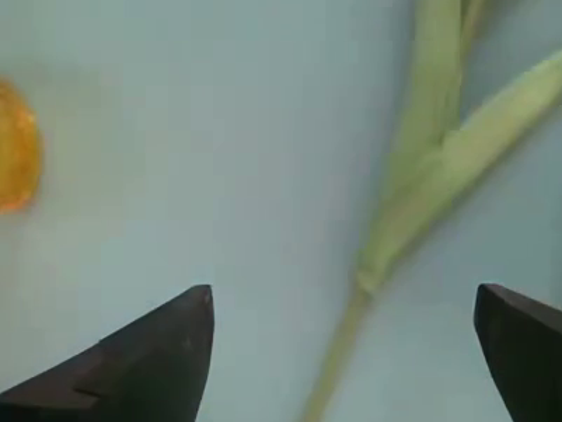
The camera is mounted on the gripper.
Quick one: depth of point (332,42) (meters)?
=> 0.146
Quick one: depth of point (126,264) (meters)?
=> 0.197
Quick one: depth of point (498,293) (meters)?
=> 0.094
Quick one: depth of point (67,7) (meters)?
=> 0.189
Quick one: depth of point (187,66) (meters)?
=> 0.170
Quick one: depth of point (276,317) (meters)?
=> 0.169
